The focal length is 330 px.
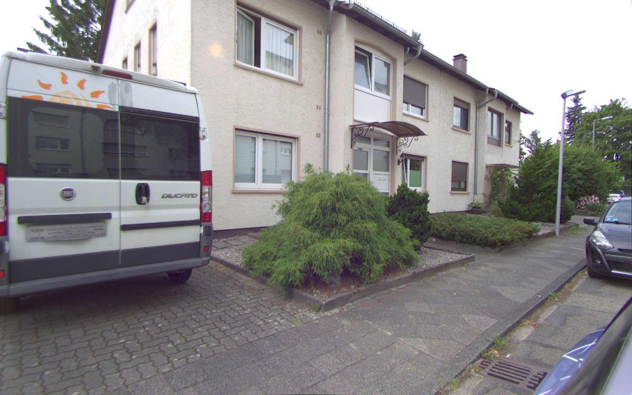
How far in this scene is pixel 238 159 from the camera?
768 cm

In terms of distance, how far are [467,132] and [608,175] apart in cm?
1369

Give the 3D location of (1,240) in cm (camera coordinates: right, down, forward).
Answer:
(-254, 36, 267)

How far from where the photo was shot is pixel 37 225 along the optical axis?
2.92 meters

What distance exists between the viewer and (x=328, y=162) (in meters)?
9.12

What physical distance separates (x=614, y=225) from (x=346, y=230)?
5.08 m

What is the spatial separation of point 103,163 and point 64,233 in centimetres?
72

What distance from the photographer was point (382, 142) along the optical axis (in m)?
10.7

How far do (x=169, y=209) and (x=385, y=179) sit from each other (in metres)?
7.66

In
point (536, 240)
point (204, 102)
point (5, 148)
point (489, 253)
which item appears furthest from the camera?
point (536, 240)

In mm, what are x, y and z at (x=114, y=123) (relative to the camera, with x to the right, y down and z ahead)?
(-1966, -669, 3252)

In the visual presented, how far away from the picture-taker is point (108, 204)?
3.30 meters

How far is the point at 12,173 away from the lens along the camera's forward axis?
2842mm

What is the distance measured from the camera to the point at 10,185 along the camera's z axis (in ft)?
9.14

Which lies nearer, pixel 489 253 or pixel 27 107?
pixel 27 107

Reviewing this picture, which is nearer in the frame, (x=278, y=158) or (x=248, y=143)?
(x=248, y=143)

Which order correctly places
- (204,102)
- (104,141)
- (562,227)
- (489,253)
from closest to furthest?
(104,141) < (204,102) < (489,253) < (562,227)

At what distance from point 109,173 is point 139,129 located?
53cm

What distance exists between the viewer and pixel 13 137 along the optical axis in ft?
9.30

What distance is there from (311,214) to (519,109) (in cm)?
2083

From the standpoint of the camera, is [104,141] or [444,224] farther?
[444,224]

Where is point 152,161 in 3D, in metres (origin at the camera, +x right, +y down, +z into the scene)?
(-1.71, -0.33, 3.50)

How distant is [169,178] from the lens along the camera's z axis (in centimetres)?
368
